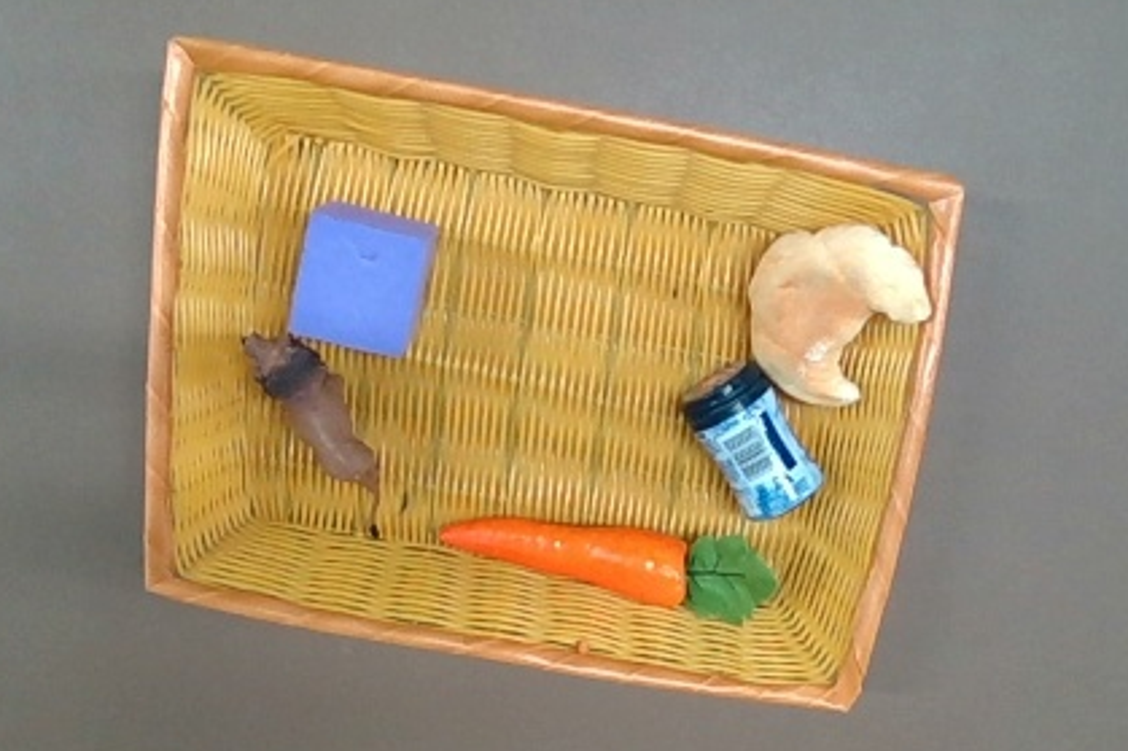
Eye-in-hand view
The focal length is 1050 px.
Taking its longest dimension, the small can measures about 82 millimeters.
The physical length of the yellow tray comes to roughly 392 millimeters.
